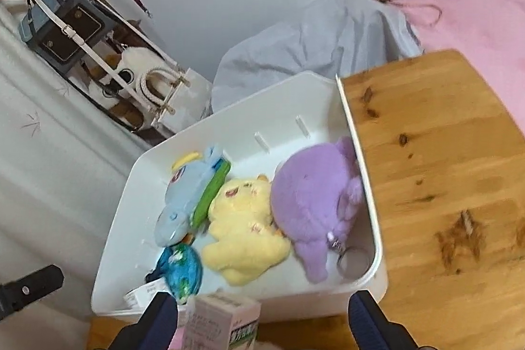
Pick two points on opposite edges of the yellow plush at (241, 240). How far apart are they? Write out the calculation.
Actual size ~ 10.1 cm
Endpoints: (223, 185), (255, 278)
Size in pixels = sqrt((255 - 223)**2 + (278 - 185)**2) = 98 px
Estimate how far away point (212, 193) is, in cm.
31.0
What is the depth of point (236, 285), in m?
0.296
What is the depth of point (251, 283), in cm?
29.2
